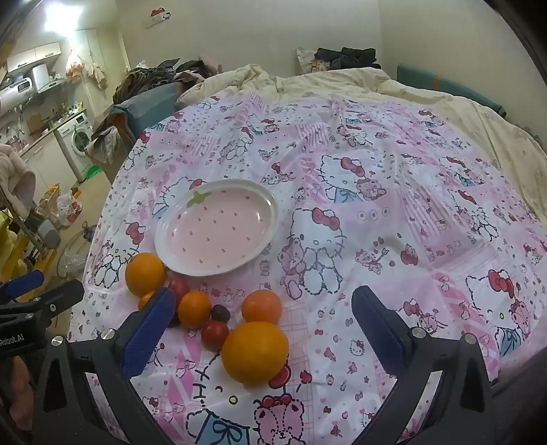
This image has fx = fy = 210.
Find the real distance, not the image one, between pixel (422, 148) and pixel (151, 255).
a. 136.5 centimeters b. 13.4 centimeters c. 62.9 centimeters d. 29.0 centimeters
c
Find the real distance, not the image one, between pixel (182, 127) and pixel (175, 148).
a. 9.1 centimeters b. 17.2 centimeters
a
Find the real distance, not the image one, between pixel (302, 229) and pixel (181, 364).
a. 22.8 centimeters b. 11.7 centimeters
a
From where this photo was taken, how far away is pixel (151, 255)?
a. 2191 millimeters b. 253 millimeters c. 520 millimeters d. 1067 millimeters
b
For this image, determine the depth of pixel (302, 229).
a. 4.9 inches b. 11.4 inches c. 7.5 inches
b
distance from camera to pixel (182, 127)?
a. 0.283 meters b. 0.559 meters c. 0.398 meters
b
